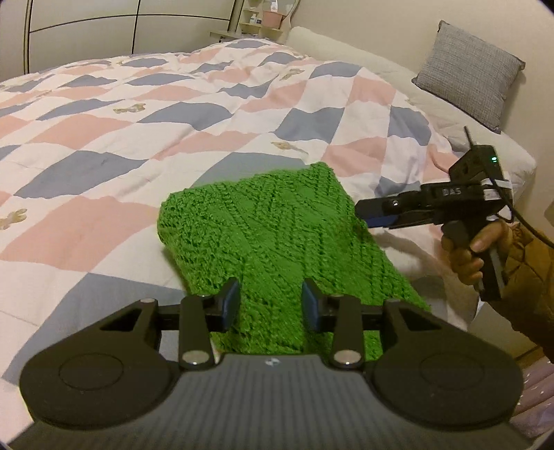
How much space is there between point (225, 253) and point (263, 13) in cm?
196.8

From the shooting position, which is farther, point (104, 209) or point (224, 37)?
point (224, 37)

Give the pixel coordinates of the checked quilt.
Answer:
(145, 114)

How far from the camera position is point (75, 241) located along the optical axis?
20.8 cm

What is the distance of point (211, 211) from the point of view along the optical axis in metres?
0.21

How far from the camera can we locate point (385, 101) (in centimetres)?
57.6

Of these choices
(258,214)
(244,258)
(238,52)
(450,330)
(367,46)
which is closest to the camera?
(450,330)

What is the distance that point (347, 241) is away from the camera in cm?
23.7

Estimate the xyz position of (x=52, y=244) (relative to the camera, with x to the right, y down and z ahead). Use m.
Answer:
(-0.228, 0.023, 0.196)

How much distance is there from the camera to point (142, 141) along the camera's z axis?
15.54 inches

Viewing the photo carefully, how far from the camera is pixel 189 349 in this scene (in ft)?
0.20

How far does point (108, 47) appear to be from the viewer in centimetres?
130.2

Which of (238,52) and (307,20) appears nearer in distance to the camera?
(238,52)

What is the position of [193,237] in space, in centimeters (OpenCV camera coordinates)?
(-6.2, 1.2, 19.9)

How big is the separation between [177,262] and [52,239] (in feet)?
0.52

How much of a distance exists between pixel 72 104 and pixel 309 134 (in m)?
0.58

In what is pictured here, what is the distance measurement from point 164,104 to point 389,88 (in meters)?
0.59

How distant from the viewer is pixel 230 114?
1.799 ft
